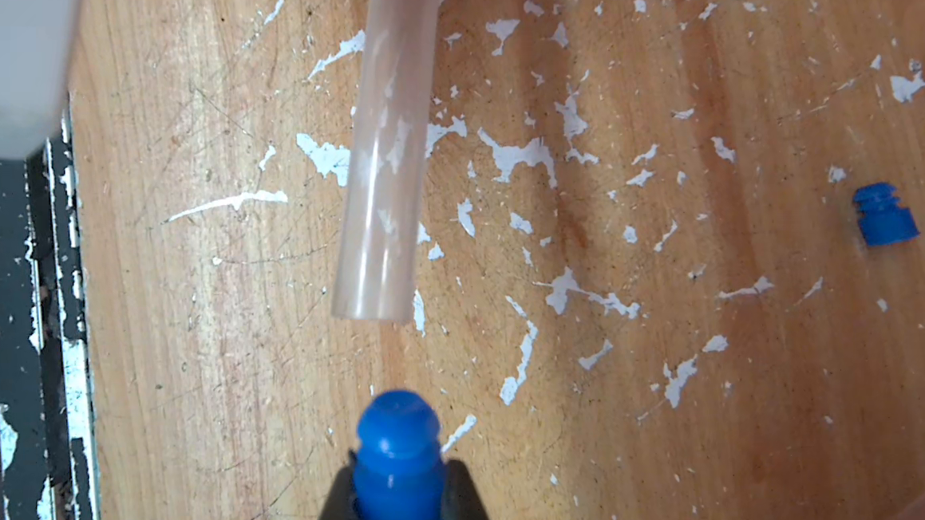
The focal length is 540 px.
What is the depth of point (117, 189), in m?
0.23
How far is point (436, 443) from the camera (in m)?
0.09
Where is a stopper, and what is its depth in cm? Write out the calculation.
Position in the image: (398, 483)
Endpoints: (353, 480), (444, 480)
Size in pixels = 444 − 353 = 91 px
Physical size ≈ 1.5 cm
Depth = focal length × physical size ÷ size in pixels = 540 × 1.5 ÷ 91 = 8.9 cm
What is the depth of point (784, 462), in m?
0.21
